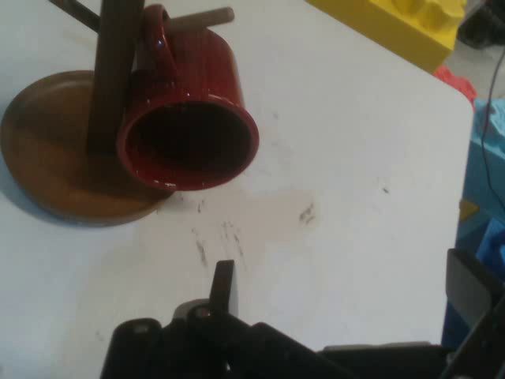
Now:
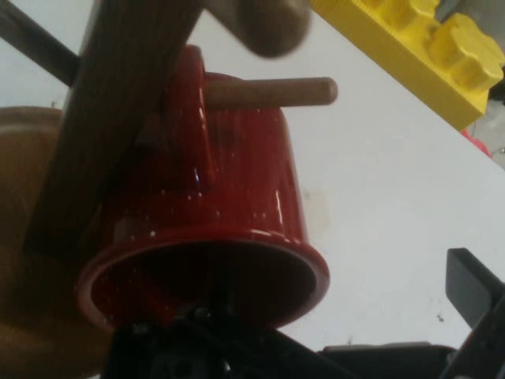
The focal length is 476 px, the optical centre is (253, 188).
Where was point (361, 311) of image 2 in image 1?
[320, 187]
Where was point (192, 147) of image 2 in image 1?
[162, 54]
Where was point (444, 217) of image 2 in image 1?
[391, 123]
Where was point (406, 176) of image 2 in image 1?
[358, 97]
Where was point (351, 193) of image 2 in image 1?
[311, 111]
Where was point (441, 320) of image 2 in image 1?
[386, 192]
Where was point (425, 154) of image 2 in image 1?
[375, 80]
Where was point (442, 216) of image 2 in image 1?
[388, 123]
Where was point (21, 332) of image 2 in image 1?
[92, 194]
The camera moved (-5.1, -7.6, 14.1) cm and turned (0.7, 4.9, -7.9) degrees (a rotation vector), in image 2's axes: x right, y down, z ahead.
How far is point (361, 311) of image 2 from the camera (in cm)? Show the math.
In image 1: (320, 187)
Lens distortion: small
Without the rotation = (320, 187) rotated by (-0.7, -4.9, 7.9) degrees = (278, 199)
Disparity in y = 199 − 311 = -112 px
Pixels from centre = 199 − 188 = 11 px
Depth = (focal length × move down − pixels from centre × move ahead) ÷ disparity = (476 × (-7.6) − 11 × 14.1) ÷ (-112) = (-3617.6 − 155.1) ÷ (-112) = -3772.7 ÷ (-112) = 33.7 cm
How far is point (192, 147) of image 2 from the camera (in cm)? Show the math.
In image 1: (162, 54)
Lens distortion: small
Without the rotation = (162, 54) rotated by (-0.7, -4.9, 7.9) degrees = (139, 44)
Disparity in y = 44 − 147 = -103 px
Pixels from centre = 44 − 188 = -144 px
Depth = (focal length × move down − pixels from centre × move ahead) ÷ disparity = (476 × (-7.6) − (-144) × 14.1) ÷ (-103) = (-3617.6 − (-2030.4)) ÷ (-103) = -1587.2 ÷ (-103) = 15.4 cm
